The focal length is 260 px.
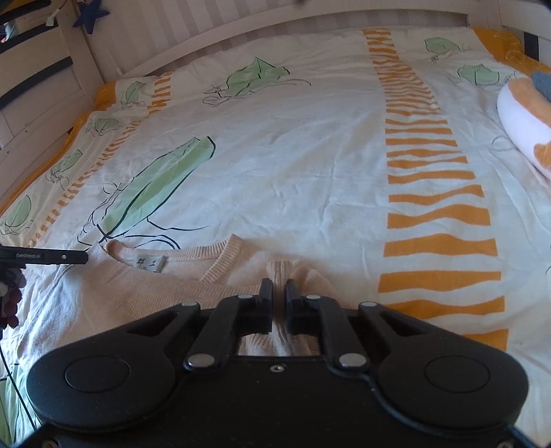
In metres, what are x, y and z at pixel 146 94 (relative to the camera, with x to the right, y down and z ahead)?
(-0.573, -0.571, 0.902)

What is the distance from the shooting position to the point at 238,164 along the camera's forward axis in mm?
344

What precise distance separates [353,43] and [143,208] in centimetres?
78.8

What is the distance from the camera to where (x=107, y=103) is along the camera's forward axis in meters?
0.97

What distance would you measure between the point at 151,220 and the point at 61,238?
0.30 m

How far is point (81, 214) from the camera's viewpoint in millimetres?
454

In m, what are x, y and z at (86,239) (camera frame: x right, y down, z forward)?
(-0.333, 0.023, 0.356)

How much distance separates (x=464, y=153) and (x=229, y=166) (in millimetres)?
310

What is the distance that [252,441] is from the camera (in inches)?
1.34

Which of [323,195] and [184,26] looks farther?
[184,26]

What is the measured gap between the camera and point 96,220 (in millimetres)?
408

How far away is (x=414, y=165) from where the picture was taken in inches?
9.90

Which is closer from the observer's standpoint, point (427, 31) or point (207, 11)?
point (427, 31)

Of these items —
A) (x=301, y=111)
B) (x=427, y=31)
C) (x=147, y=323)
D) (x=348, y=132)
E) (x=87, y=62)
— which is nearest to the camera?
(x=147, y=323)

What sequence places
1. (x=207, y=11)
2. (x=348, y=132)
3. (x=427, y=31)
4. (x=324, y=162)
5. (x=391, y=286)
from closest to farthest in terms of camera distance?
1. (x=391, y=286)
2. (x=324, y=162)
3. (x=348, y=132)
4. (x=427, y=31)
5. (x=207, y=11)

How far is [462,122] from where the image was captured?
0.29 m

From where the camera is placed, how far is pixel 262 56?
76.1cm

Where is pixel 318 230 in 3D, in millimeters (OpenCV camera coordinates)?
(35, 3, 224)

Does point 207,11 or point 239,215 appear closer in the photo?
point 239,215

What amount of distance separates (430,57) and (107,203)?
0.94 m

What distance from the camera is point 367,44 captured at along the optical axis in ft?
2.13

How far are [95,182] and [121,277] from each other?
0.52m

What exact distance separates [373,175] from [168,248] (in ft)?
0.77
